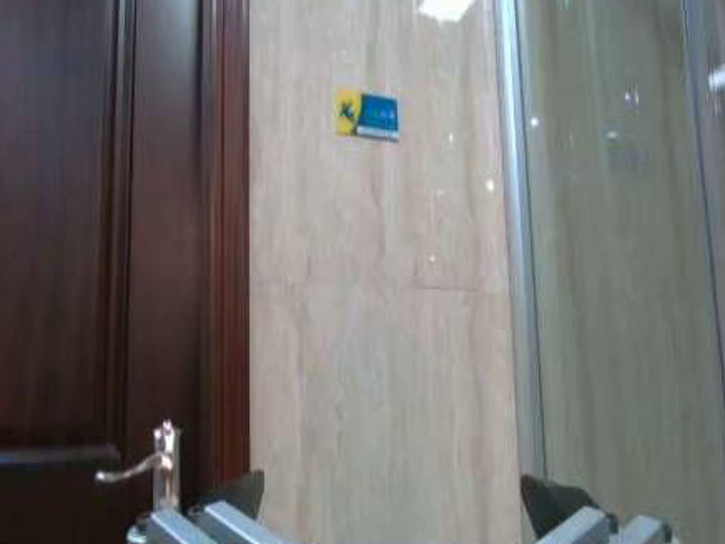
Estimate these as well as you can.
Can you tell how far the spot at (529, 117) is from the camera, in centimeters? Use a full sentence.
The camera sees the spot at (529, 117) at a depth of 109.7 cm.

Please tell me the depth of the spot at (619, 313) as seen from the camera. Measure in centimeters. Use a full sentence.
The camera is separated from the spot at (619, 313) by 87.0 cm.

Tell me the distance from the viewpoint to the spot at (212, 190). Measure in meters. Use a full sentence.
Looking through the camera, the spot at (212, 190) is about 0.917 m away.

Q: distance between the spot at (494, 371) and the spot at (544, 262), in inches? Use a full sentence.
As the crow flies, the spot at (494, 371) to the spot at (544, 262) is 7.3 in.

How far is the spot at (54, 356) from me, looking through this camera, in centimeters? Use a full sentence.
From where the picture was taken, the spot at (54, 356) is about 88.5 cm away.

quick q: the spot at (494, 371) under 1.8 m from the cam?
yes

